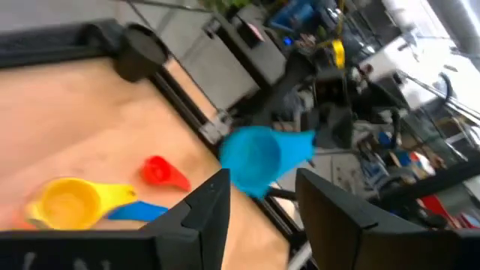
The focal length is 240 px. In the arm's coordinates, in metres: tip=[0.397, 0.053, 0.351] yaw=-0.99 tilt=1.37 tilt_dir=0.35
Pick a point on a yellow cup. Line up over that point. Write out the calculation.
Yellow cup: at (76, 201)
Where the gripper would land: below the picture
Error right in the picture: about -0.026 m
Error up in the picture: about 0.130 m
Picture right, in the arm's axes = (cos(yaw), sin(yaw)) = (cos(-0.99), sin(-0.99)) = (0.549, -0.836)
Picture up, in the arm's axes = (-sin(yaw), cos(yaw)) = (0.836, 0.549)
Move = error right * picture right + error up * picture up = -0.026 * (0.549, -0.836) + 0.130 * (0.836, 0.549) = (0.094, 0.093) m
Goal = tip + move = (0.397, 0.053) + (0.094, 0.093) = (0.491, 0.146) m
Length of the move = sqrt(0.094^2 + 0.093^2) = 0.132 m
Lined up before the move (within 0.02 m)? 0.132 >= 0.02, so no
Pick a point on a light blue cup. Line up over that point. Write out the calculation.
Light blue cup: at (262, 152)
Where the gripper would land: below the picture
Error right in the picture: about 0.069 m
Error up in the picture: about 0.115 m
Picture right, in the arm's axes = (cos(yaw), sin(yaw)) = (cos(-0.99), sin(-0.99)) = (0.549, -0.836)
Picture up, in the arm's axes = (-sin(yaw), cos(yaw)) = (0.836, 0.549)
Move = error right * picture right + error up * picture up = 0.069 * (0.549, -0.836) + 0.115 * (0.836, 0.549) = (0.134, 0.005) m
Goal = tip + move = (0.397, 0.053) + (0.134, 0.005) = (0.531, 0.058) m
Length of the move = sqrt(0.134^2 + 0.005^2) = 0.134 m
Lined up before the move (within 0.02 m)? 0.134 >= 0.02, so no
